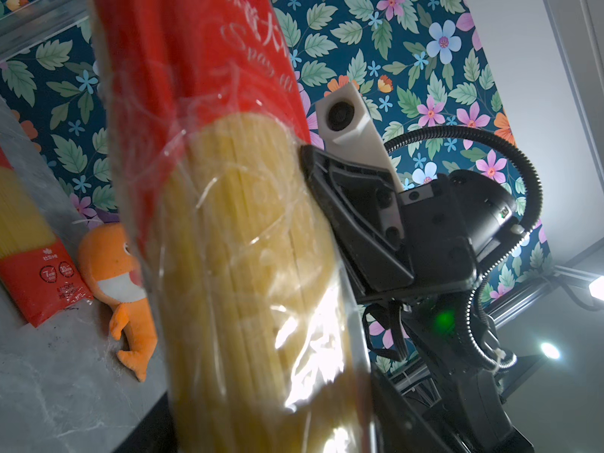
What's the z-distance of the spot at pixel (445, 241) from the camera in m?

0.138 m.

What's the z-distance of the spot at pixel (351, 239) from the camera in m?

0.116 m.

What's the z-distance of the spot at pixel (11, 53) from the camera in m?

0.424 m.

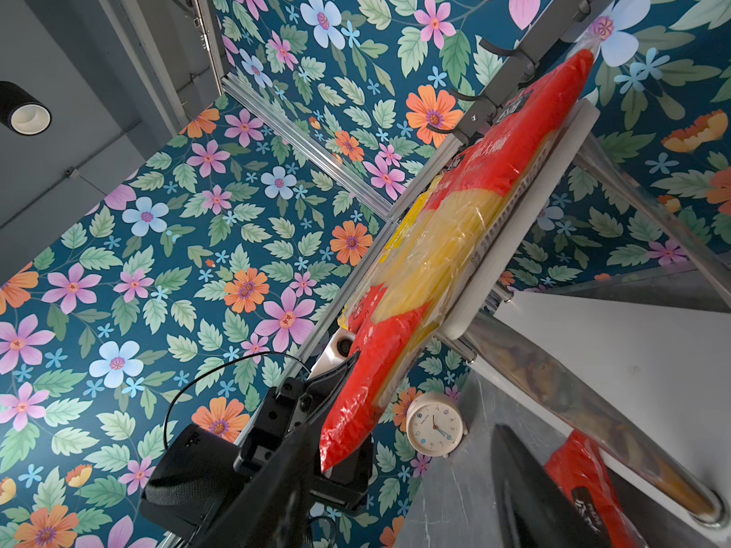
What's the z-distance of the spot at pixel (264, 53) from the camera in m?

0.682 m.

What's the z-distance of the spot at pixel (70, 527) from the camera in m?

0.640 m.

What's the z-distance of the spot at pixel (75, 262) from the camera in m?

0.722 m.

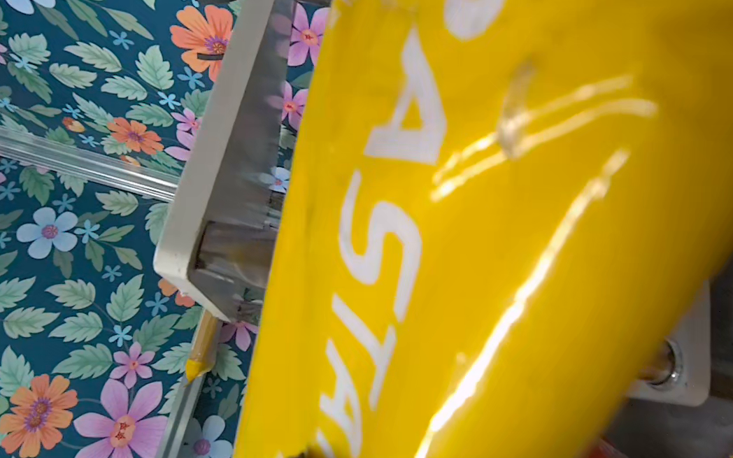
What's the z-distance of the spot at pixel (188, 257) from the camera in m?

0.216 m.

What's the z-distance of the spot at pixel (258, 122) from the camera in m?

0.270 m.

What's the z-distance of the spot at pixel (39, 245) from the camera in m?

0.810 m.

